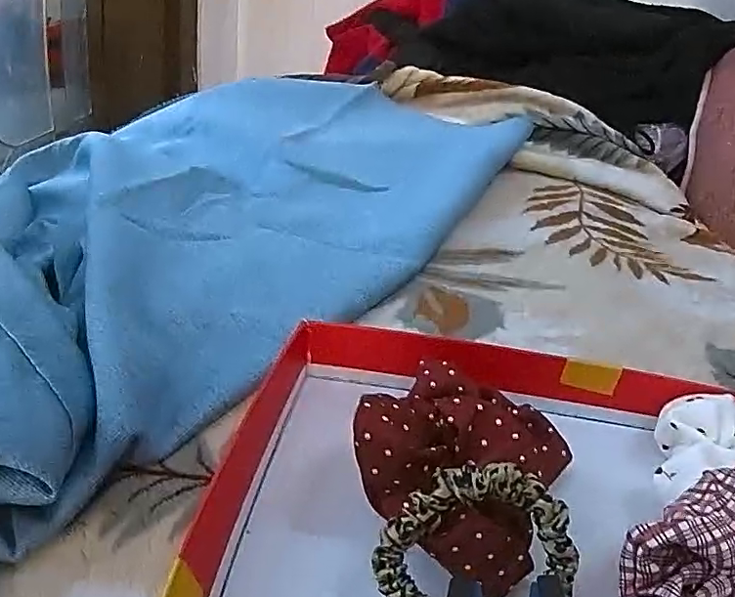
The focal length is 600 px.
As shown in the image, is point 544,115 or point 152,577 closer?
point 152,577

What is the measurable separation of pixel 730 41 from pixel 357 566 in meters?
0.687

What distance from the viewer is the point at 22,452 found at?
17.4 cm

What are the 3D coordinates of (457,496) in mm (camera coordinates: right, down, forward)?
(24, 54, 157)

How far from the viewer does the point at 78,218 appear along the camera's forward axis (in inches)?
14.03

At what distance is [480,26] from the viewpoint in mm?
677

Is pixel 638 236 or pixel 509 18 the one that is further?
pixel 509 18

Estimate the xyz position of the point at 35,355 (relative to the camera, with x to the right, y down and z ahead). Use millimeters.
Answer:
(-137, 14, 219)

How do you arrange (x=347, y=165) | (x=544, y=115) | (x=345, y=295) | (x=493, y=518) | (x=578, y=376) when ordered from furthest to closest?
(x=544, y=115), (x=347, y=165), (x=345, y=295), (x=578, y=376), (x=493, y=518)

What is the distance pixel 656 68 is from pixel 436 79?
0.799ft

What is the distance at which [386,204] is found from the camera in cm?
42.7

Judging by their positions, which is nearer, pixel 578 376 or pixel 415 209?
pixel 578 376

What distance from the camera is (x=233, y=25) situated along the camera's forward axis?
1061mm

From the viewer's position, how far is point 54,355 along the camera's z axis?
225 mm

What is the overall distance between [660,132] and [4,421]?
0.617 metres

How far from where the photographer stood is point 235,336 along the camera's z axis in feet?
0.913

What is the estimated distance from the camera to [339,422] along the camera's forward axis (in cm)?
23.7

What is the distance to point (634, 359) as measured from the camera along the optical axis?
295 mm

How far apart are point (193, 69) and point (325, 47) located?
247 mm

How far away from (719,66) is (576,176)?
9.86 inches

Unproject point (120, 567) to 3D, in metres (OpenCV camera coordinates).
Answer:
(-0.091, 0.086, 0.184)

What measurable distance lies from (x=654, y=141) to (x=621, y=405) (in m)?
0.430

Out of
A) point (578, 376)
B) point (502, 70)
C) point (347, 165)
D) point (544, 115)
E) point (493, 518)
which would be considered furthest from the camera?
point (502, 70)
